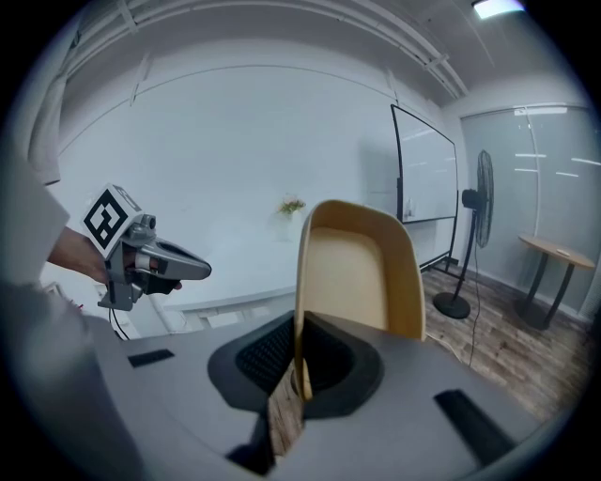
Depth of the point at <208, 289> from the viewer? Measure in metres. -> roughly 0.403 m
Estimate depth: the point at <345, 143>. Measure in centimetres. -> roughly 96.3 cm
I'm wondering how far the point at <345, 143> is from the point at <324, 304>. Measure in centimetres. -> roughly 121.1 cm
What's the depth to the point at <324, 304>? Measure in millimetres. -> roughly 135 mm
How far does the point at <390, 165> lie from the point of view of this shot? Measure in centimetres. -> roughly 111.8 cm
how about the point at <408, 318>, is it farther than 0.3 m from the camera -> no
